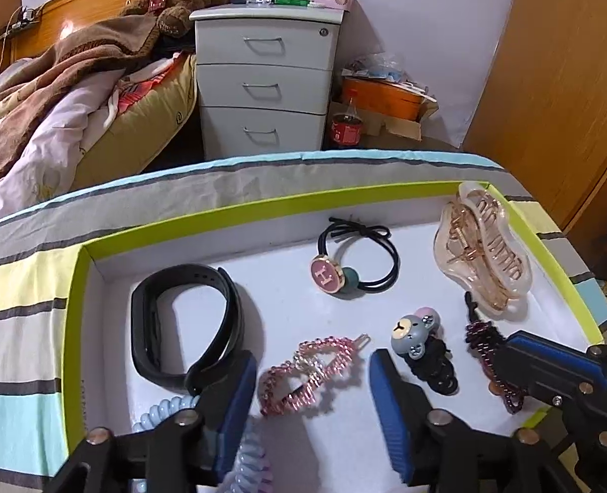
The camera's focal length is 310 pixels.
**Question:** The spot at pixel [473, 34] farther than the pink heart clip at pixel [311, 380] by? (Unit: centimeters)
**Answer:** 76.4 centimeters

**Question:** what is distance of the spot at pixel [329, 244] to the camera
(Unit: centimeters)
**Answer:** 18.6 centimeters

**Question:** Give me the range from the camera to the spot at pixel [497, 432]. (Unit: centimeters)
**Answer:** 11.3 centimeters

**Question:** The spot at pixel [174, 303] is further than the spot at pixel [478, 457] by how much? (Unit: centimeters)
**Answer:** 9.3 centimeters

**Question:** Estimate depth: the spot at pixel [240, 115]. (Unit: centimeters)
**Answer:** 85.9 centimeters

